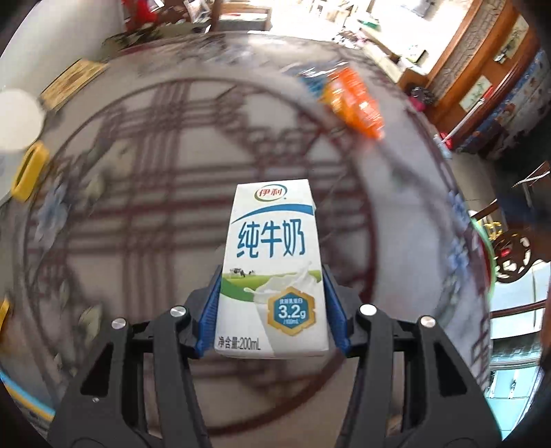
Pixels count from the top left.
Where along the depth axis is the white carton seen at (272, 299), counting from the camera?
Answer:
9.4 centimeters
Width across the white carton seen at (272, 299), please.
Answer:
5.0 centimeters
